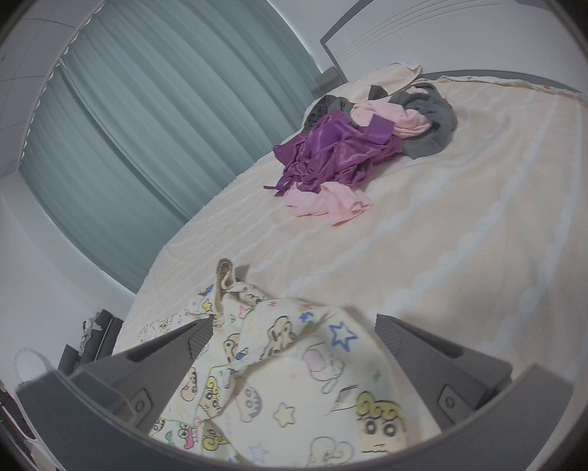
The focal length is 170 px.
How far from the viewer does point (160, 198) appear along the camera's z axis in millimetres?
1315

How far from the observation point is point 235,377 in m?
0.153

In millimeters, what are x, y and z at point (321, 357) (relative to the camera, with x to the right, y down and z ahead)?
(25, 107, 133)

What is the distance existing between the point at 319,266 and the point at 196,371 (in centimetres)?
23.2

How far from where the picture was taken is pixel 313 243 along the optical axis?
0.243 metres

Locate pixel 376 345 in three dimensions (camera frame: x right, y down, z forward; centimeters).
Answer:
(6.1, 8.0, 10.9)

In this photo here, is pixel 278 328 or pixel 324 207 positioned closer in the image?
pixel 278 328

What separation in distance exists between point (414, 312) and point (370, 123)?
249 mm

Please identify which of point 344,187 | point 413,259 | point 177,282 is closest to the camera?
point 413,259

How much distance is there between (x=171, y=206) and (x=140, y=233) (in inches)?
20.47

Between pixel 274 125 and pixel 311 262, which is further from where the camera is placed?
pixel 274 125

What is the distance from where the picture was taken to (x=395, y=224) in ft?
0.600

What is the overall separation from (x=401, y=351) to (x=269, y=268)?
215mm

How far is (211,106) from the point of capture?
41.70 inches

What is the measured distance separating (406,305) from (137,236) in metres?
2.166

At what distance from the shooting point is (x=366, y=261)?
17.7 centimetres

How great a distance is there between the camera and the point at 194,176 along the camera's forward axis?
131.0 cm

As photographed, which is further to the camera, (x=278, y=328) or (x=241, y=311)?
(x=241, y=311)

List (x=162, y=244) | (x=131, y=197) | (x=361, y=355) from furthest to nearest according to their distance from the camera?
(x=162, y=244), (x=131, y=197), (x=361, y=355)

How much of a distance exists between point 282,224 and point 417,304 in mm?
253

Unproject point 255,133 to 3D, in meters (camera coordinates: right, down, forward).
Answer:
(-0.308, -0.817, 1.249)

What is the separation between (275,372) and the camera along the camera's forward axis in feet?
0.474

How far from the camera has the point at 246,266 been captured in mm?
301
